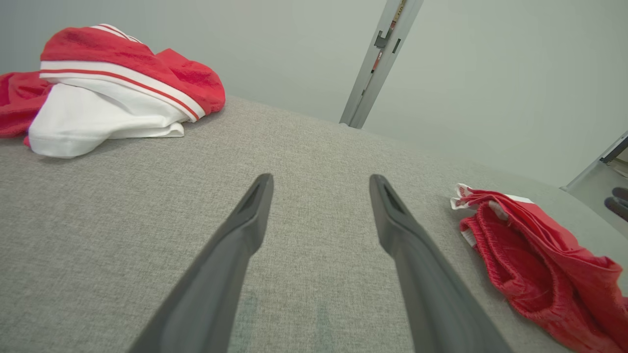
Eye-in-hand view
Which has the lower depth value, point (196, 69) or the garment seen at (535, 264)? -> The garment seen at (535, 264)
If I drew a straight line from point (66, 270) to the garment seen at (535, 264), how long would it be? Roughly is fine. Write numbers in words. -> Fourteen inches
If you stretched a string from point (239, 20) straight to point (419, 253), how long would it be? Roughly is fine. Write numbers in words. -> Twenty-five inches
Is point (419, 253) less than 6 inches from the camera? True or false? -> True
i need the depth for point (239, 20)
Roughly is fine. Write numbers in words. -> Twenty-two inches
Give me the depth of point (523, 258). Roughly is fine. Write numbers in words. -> Eight inches
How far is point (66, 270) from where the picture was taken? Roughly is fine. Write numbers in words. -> Five inches
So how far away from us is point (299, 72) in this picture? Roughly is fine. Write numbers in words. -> Twenty-five inches
